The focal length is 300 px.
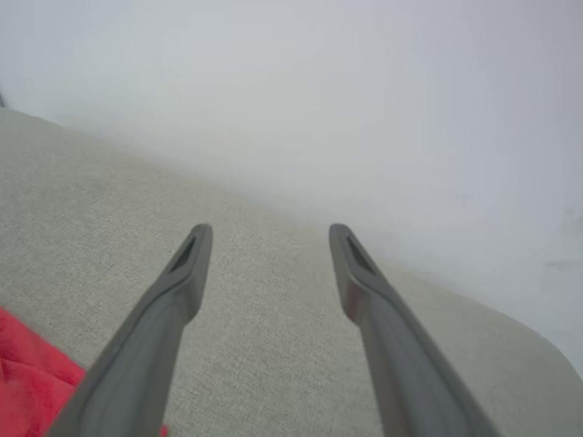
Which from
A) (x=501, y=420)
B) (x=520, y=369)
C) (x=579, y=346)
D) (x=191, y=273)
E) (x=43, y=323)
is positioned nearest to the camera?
(x=191, y=273)

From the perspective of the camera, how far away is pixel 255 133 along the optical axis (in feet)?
1.90

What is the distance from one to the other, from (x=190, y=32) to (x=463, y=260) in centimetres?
66.5

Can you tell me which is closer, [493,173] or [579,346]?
[493,173]

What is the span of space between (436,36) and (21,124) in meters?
0.68

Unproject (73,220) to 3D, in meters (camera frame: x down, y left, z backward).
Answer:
(0.002, 0.257, -0.328)

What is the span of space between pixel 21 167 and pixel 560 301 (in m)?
0.92

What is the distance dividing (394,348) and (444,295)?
16.66 inches

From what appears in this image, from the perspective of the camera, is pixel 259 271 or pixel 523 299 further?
pixel 523 299

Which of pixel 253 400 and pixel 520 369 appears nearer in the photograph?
pixel 253 400

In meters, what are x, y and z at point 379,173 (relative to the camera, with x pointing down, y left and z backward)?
(-0.083, -0.158, -0.554)

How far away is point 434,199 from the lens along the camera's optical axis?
0.55 meters

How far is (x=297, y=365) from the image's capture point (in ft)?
0.91

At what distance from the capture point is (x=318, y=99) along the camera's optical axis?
516 mm

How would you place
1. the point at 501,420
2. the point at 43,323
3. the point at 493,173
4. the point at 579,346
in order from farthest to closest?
1. the point at 579,346
2. the point at 493,173
3. the point at 501,420
4. the point at 43,323

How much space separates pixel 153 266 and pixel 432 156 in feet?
1.52

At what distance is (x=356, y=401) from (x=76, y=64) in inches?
32.93

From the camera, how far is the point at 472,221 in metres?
0.55

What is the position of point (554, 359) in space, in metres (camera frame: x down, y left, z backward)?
(0.187, -0.347, -0.406)

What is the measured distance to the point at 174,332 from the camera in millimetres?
72

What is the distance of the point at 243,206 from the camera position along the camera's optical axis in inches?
17.93

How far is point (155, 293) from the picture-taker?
0.07 m

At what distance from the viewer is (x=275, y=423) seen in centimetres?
23.5
